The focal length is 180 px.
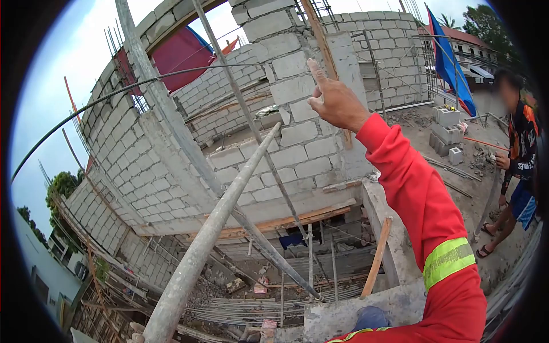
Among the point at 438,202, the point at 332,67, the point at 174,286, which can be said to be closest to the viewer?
the point at 438,202

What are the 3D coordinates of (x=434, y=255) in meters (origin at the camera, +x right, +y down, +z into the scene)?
(0.212, 0.110, 0.149)

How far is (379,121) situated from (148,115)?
235.6cm

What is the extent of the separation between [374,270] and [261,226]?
5.770 ft

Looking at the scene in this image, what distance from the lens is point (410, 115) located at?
2.635 meters

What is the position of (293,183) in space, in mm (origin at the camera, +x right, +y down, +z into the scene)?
(166, 92, 2169)

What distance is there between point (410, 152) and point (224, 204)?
451 millimetres

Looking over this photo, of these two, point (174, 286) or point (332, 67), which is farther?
point (332, 67)

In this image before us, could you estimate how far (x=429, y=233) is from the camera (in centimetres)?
17.7

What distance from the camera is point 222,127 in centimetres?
539.8

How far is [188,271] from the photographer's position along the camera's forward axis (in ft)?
0.855

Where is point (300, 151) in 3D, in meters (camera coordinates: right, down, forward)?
(0.213, -0.260, 1.833)

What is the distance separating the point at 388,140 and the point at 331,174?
1.855 meters

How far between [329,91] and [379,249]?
1.494m

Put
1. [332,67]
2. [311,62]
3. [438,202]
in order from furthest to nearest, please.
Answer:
1. [332,67]
2. [311,62]
3. [438,202]

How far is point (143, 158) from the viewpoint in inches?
77.72

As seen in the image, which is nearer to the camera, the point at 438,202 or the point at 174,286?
the point at 438,202

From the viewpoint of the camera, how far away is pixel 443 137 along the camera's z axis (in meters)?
1.517

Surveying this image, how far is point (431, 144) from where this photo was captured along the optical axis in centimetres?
190.8

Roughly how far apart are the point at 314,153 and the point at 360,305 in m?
1.529

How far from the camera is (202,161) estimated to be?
0.539 metres

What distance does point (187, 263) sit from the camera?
273 mm
